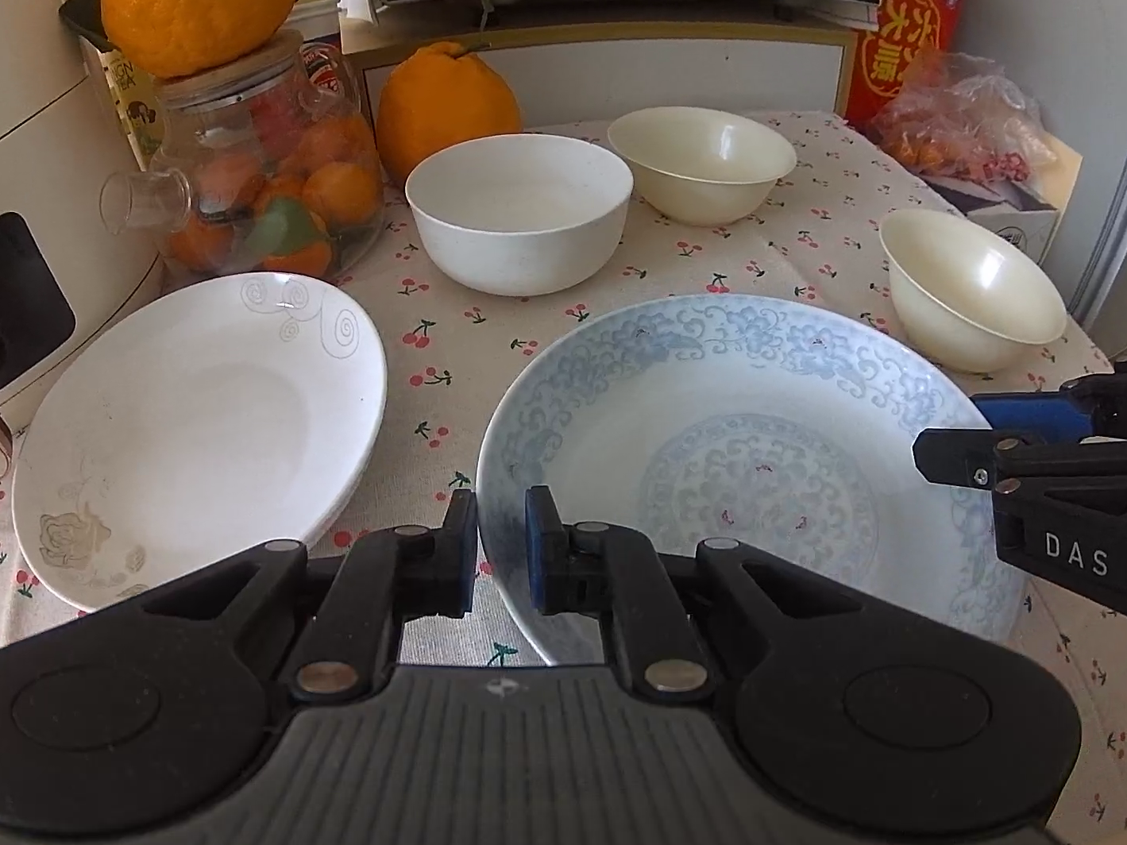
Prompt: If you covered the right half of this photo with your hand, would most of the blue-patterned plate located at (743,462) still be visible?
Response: No

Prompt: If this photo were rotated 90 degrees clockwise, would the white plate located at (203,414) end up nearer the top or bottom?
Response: Top

